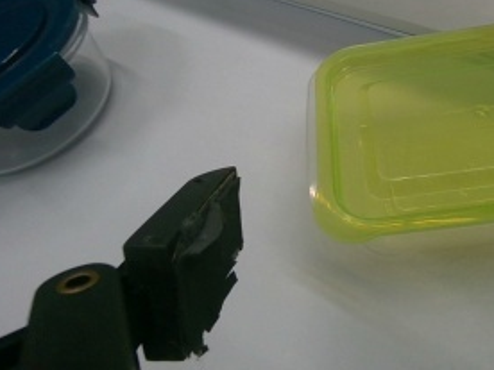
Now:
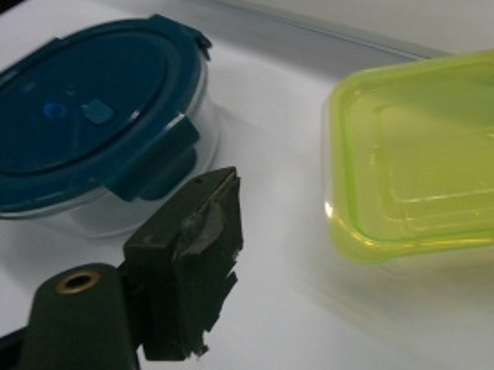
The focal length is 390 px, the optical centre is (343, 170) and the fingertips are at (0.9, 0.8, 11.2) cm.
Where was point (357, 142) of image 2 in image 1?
[343, 120]
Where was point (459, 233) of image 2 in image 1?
[446, 212]
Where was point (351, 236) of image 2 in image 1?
[336, 216]
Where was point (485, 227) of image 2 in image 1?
[473, 206]
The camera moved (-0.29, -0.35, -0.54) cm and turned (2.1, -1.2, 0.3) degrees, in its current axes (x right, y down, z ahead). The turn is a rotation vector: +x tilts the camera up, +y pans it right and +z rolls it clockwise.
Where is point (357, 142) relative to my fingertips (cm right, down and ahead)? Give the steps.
Same point in image 1: (343, 120)
Lens distortion: small
With the camera's turn undone = (343, 120) rotated by (-2.1, 1.2, -0.3) degrees = (351, 134)
Shift in y = 134 - 142 = -8 px, too small to triangulate
Depth: about 19.3 cm
Right of the camera = (x - centre x) * depth / focal length = (357 - 343) * 19.3 / 390 = 0.7 cm
Down from the camera = (y - centre y) * depth / focal length = (142 - 170) * 19.3 / 390 = -1.4 cm
From the fingertips = (right, down, depth) - fingertips = (0.7, -1.4, 19.3) - (0.9, 0.8, 11.2) = (-0.2, -2.2, 8.1) cm
Between the fingers? no
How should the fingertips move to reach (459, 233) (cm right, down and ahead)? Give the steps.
Same point in image 1: (446, 212)
Lens distortion: small
With the camera's turn undone = (446, 212) rotated by (-2.1, 1.2, -0.3) degrees = (456, 226)
Shift in y = 226 - 233 = -7 px, too small to triangulate
Depth: about 15.1 cm
Right of the camera = (x - centre x) * depth / focal length = (459 - 343) * 15.1 / 390 = 4.5 cm
Down from the camera = (y - centre y) * depth / focal length = (233 - 170) * 15.1 / 390 = 2.4 cm
From the fingertips = (right, down, depth) - fingertips = (4.5, 2.4, 15.1) - (0.9, 0.8, 11.2) = (3.6, 1.6, 3.9) cm
Between the fingers? no
